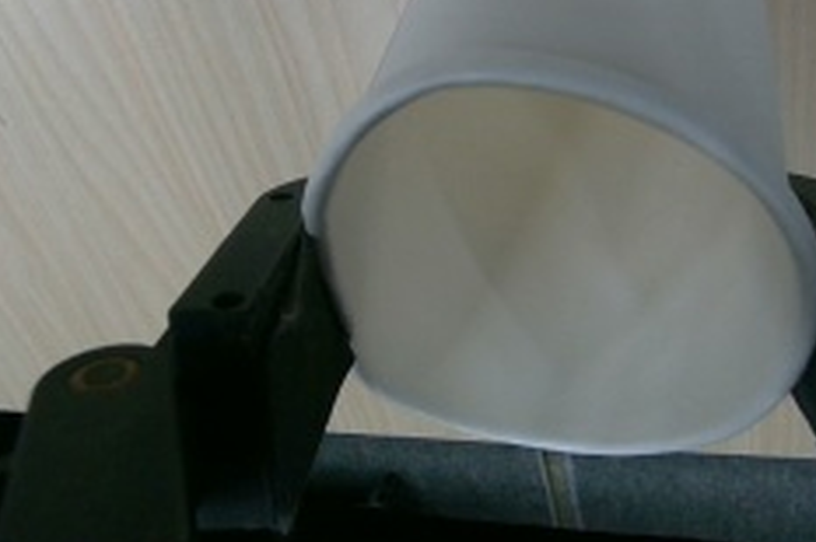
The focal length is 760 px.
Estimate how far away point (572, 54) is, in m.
0.07
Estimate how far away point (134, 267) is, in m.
0.29
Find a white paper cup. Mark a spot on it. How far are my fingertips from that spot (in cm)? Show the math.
Where the fingertips would meet: pixel (555, 222), depth ~ 11.4 cm
White paper cup: pixel (555, 215), depth ~ 12.4 cm
Ahead = object depth - fingertip depth = 12.4 - 11.4 = 1.0 cm
Right of the fingertips ~ 0.1 cm
Down from the fingertips ~ 0.0 cm
Total distance = sqrt(ahead**2 + right**2 + down**2) = sqrt(1.0**2 + 0.1**2 + 0.0**2) = 1.0 cm
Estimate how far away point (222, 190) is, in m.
0.26
